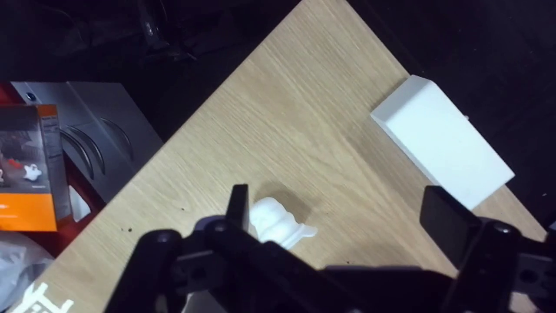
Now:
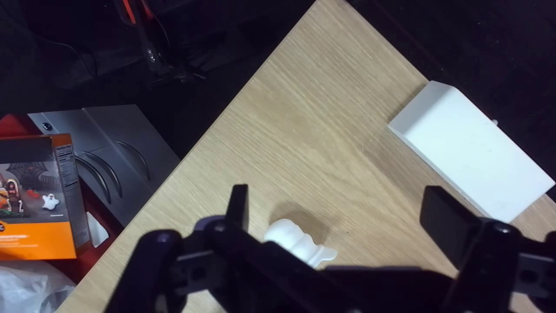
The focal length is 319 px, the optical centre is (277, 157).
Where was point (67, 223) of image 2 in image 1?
[48, 195]
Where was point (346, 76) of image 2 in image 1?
[335, 65]
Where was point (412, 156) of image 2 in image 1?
[391, 145]
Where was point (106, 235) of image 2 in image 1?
[88, 210]
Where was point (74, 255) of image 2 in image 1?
[54, 228]
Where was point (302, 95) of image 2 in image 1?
[293, 80]
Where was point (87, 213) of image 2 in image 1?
[69, 186]
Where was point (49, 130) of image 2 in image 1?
[33, 101]
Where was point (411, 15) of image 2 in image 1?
[398, 16]
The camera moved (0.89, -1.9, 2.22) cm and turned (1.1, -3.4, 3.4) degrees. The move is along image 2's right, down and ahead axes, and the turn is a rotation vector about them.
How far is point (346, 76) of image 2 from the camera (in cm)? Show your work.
Match in image 1: (335, 65)
Lens distortion: small
Corrected for the turn = (335, 65) rotated by (-1.1, 3.4, -3.4) degrees = (349, 67)
Parallax in y = 67 - 76 = -9 px, too small to triangulate
Estimated depth ≈ 41.9 cm
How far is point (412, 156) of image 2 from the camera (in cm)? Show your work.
Match in image 1: (391, 145)
Lens distortion: small
Corrected for the turn = (391, 145) rotated by (-1.1, 3.4, -3.4) degrees = (412, 143)
Parallax in y = 143 - 156 = -13 px
Pixels from centre = 143 - 157 = -14 px
Depth = (focal length × move down - pixels from centre × move ahead) / parallax = (319 × (-1.9) - (-14) × 2.22) / (-13) = (-606.1 - (-31.08)) / (-13) = -575.02 / (-13) = 44.2 cm
